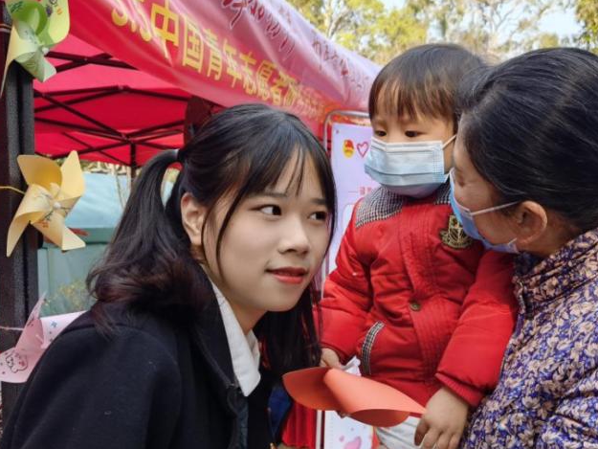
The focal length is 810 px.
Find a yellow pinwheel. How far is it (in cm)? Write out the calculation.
Position in the image: (48, 200)
Edges: (11, 255), (71, 151)
Apparent size = √((71 - 11)² + (255 - 151)²) = 120 px
Physical size ≈ 20.5 cm
Distance = focal length × physical size / apparent size = 810 × 20.5 / 120 = 138.4 cm
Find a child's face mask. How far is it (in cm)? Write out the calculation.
Position in the image: (408, 166)
Edges: (365, 162), (446, 169)
Apparent size = √((446 - 365)² + (169 - 162)²) = 81 px
Physical size ≈ 13.5 cm
Distance = focal length × physical size / apparent size = 810 × 13.5 / 81 = 135.0 cm
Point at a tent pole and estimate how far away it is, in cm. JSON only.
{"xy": [9, 176], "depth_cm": 139.5}
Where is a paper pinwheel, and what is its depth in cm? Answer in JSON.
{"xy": [37, 30], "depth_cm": 126.7}
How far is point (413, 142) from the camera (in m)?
1.354
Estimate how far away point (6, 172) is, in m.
1.395
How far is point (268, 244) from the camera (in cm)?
101.4
